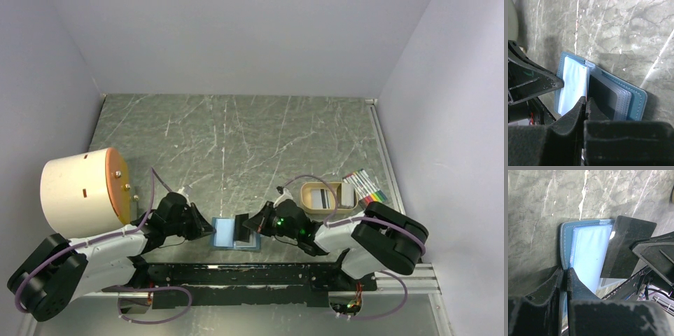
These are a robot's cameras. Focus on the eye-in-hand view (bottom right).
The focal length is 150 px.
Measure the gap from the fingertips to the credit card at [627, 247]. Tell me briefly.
Roughly 9.1 cm.
